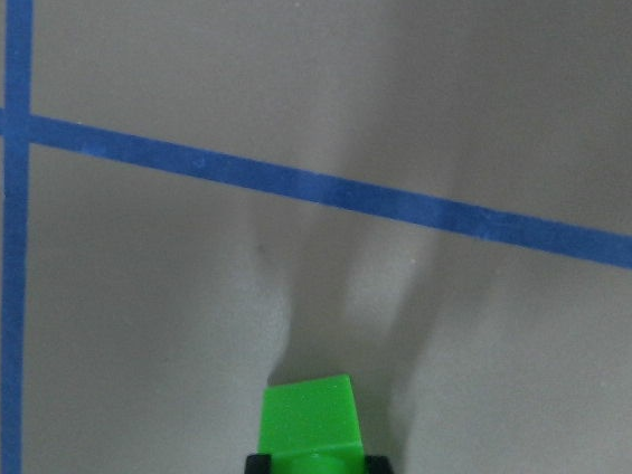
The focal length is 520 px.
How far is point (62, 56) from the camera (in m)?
0.172
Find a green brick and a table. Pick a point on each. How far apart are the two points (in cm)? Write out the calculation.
Green brick: at (308, 417), depth ≈ 16.2 cm
Table: at (252, 70), depth ≈ 16.3 cm
Difference in the image plane ≈ 11.0 cm
Depth difference = 16.3 - 16.2 = 0.1 cm
Distance = √(difference in the image plane² + depth difference²) = √(11.0² + 0.1²) = 11.0 cm
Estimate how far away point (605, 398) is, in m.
0.171
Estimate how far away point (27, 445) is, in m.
0.220
